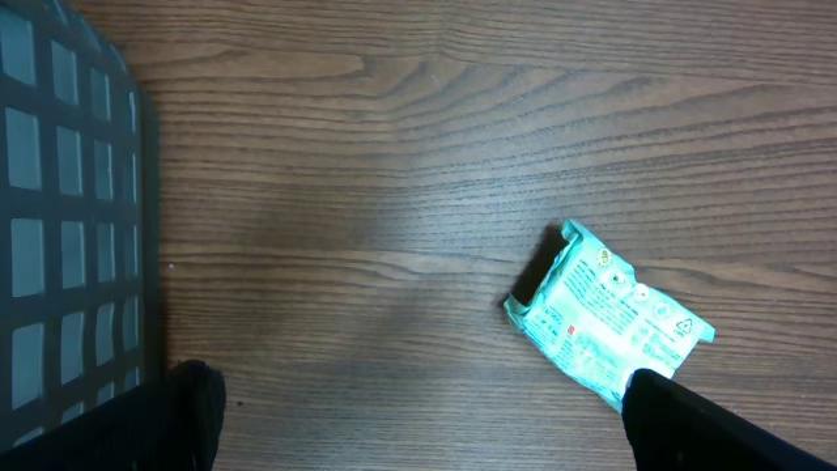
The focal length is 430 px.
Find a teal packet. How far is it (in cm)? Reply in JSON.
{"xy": [603, 322], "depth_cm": 25.1}
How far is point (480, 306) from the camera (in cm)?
27.0
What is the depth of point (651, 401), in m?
0.09
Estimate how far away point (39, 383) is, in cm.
14.5
